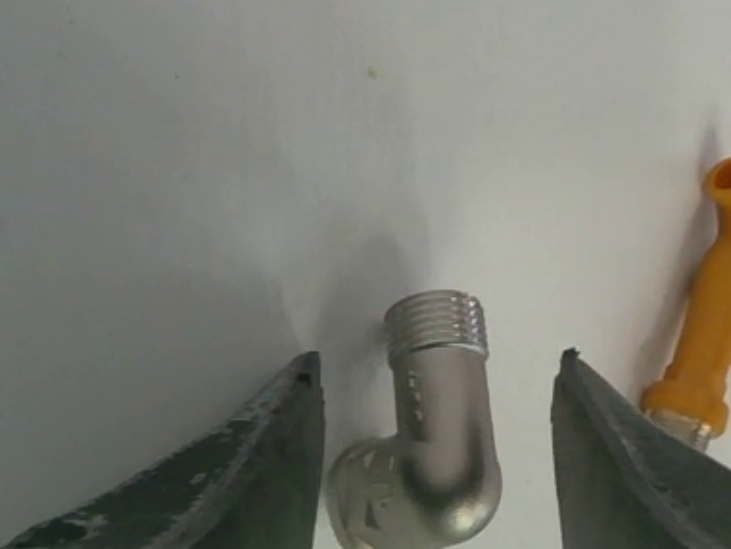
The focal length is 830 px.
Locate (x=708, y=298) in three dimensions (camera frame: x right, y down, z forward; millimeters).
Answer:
(118, 8, 273)

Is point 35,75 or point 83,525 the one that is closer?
point 83,525

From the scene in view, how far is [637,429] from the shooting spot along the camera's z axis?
10.5 cm

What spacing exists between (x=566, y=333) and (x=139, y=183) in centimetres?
14.4

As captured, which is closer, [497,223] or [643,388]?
[497,223]

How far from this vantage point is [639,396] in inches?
11.04

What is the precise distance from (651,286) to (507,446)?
0.304ft

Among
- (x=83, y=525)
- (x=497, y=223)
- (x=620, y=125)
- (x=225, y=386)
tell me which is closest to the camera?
(x=83, y=525)

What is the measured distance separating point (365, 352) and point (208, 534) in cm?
9.6

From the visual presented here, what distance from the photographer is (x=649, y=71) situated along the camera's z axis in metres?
0.252

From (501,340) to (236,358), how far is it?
0.278 ft

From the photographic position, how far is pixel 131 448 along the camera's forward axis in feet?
0.436

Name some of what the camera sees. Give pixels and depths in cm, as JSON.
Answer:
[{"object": "silvery elbow fitting", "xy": [424, 461], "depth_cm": 14.3}, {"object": "orange faucet", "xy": [730, 300], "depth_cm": 27.1}]

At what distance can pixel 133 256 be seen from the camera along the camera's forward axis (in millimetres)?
129

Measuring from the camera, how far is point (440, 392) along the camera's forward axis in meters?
0.144

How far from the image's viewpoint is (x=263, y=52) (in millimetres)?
141

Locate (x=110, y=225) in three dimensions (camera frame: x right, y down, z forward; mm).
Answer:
(-37, -7, 125)

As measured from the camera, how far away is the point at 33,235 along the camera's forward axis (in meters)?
0.117
